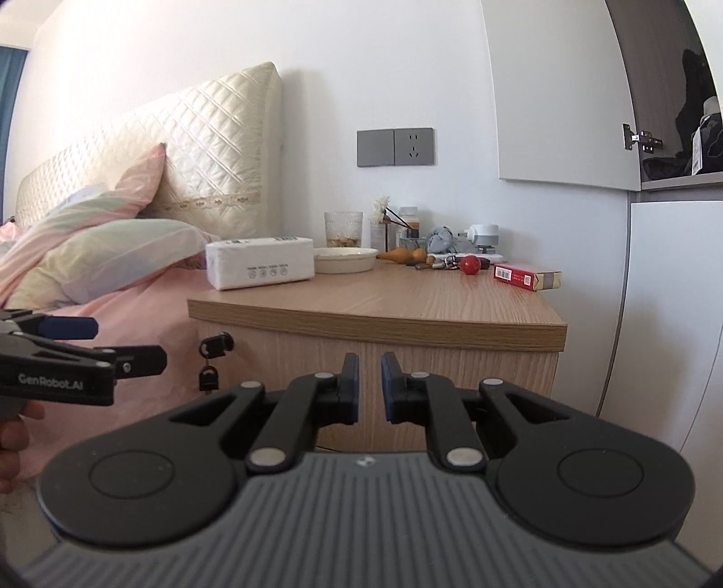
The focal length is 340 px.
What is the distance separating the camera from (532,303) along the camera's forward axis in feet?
1.070

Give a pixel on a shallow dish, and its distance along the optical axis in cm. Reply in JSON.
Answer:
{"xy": [346, 259], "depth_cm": 51.3}

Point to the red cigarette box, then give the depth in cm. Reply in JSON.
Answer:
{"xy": [527, 277], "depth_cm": 38.6}

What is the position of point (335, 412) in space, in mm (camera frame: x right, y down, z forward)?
(-9, 39, 92)

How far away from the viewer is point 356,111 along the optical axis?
2.356ft

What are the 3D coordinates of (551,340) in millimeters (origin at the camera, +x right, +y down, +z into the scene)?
(160, 52, 256)

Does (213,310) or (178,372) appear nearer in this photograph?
(213,310)

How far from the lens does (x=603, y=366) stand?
26.42 inches

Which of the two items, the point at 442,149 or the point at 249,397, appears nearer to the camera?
the point at 249,397

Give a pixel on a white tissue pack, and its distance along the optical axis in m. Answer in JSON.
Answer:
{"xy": [260, 263], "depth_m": 0.417}

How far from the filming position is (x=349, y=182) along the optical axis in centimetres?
75.4

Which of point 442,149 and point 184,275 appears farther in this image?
point 442,149

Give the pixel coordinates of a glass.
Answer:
[344,229]

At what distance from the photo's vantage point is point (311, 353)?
32.7 centimetres

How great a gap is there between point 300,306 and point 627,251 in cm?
73.6

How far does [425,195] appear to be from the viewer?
71.8 centimetres

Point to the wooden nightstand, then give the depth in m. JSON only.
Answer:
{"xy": [384, 303], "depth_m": 0.337}

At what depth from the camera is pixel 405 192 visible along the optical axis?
2.389ft

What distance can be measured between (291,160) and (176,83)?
1.803 ft

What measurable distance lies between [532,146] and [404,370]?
1.908 ft

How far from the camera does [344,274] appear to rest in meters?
0.510

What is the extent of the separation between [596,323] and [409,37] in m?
0.816

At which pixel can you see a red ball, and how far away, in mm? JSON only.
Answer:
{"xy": [471, 263], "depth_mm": 496}
